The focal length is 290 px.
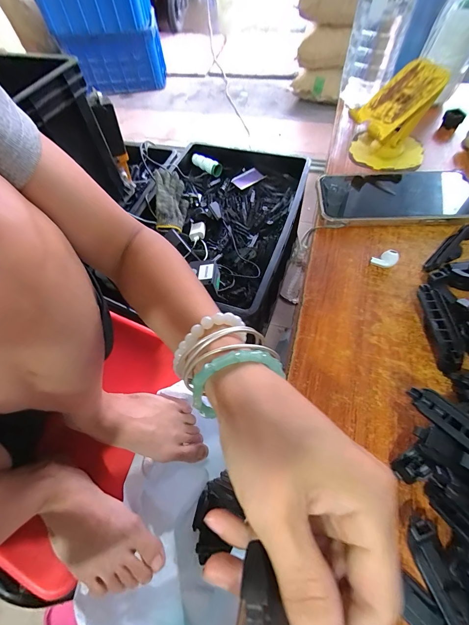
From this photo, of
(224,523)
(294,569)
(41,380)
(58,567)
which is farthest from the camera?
(58,567)

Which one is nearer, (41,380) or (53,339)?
(53,339)

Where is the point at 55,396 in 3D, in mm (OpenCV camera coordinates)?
(-153, 71, 244)

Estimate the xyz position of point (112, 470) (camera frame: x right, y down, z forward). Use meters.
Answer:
(-0.164, 0.213, 0.386)

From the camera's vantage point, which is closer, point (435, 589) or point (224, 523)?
point (224, 523)

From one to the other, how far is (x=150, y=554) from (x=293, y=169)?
37.21 inches

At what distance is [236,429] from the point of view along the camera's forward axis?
122 mm

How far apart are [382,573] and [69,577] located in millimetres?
383

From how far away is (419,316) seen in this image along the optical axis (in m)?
0.254

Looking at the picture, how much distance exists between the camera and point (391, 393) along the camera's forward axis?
0.223 meters

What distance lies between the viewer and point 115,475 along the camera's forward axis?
0.383 meters

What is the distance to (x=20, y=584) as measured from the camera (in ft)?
1.067

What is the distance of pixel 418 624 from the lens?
155 mm

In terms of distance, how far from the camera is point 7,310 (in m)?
0.148

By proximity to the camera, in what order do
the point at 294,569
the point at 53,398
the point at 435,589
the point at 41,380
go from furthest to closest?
the point at 53,398 > the point at 41,380 > the point at 435,589 > the point at 294,569

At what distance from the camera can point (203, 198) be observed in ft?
2.905

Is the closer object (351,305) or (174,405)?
(351,305)

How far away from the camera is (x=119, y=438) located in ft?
1.218

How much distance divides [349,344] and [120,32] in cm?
234.2

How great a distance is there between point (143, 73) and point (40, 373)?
7.548 feet

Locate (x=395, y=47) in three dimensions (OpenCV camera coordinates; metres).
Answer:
(0.221, -0.364, 0.394)

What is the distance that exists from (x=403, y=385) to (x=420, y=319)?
0.066 m
